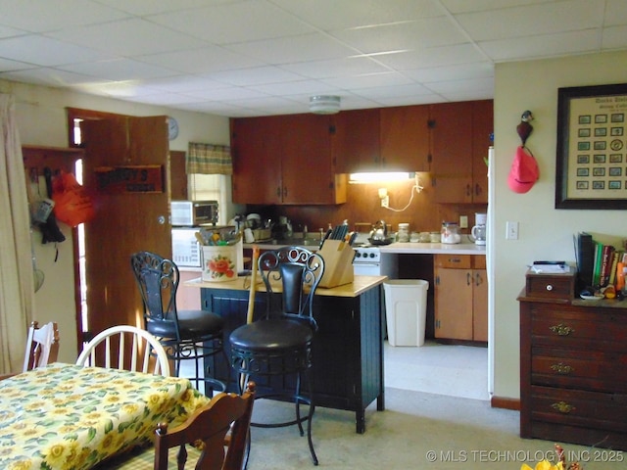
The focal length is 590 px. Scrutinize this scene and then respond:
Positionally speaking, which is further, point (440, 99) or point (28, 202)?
point (440, 99)

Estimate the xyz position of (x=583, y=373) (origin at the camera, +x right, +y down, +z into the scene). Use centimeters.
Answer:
(147, 75, 321)

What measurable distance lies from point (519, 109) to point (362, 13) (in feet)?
5.18

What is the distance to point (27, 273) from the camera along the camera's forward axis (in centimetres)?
371

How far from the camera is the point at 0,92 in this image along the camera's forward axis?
369cm

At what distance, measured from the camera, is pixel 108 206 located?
14.0ft

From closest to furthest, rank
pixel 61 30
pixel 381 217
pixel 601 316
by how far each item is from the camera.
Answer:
pixel 61 30, pixel 601 316, pixel 381 217

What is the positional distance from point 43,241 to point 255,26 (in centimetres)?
230

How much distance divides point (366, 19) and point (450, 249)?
302 centimetres

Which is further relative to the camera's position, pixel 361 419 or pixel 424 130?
pixel 424 130

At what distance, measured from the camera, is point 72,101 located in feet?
13.8

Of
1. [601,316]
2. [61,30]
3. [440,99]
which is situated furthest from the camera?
[440,99]

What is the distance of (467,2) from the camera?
238 centimetres

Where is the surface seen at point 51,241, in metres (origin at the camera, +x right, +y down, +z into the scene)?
(-1.79, 0.04, 4.03)

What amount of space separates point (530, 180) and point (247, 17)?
6.65 ft

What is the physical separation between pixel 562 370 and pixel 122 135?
3195 mm

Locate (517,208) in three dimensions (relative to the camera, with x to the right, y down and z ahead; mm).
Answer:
(1282, -169, 3703)

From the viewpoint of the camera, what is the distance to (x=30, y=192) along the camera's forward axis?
12.9 feet

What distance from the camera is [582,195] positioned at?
3.55 meters

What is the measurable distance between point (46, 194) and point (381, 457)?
278 cm

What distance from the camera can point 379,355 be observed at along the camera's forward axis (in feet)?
12.4

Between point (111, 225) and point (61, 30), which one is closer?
point (61, 30)

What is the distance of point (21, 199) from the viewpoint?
3.64m
